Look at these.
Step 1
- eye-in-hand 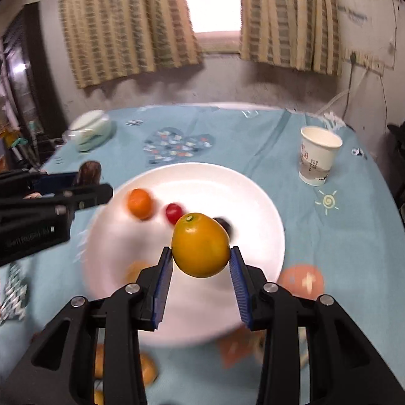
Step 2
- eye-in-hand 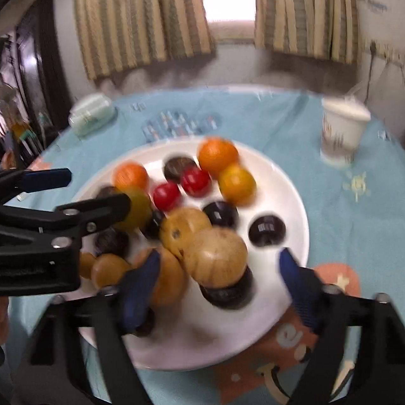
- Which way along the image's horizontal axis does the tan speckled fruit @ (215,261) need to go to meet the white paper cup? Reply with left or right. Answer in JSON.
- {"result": "right"}
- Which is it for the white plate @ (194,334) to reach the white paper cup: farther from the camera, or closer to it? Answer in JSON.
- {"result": "farther"}
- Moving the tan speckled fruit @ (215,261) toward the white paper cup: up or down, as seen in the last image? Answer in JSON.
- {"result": "up"}
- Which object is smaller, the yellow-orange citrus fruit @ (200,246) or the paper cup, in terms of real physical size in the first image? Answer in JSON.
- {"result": "yellow-orange citrus fruit"}
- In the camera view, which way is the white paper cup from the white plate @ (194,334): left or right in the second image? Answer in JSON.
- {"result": "right"}
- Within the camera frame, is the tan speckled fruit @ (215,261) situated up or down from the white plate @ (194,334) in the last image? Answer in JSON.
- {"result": "up"}
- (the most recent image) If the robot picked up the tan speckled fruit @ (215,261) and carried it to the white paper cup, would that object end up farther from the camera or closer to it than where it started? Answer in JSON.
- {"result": "farther"}
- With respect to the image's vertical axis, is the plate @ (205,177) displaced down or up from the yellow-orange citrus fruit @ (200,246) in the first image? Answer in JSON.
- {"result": "up"}
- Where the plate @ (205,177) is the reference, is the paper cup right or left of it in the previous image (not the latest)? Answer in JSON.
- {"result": "right"}
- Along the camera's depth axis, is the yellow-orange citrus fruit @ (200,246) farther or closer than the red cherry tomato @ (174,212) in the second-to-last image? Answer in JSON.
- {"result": "closer"}
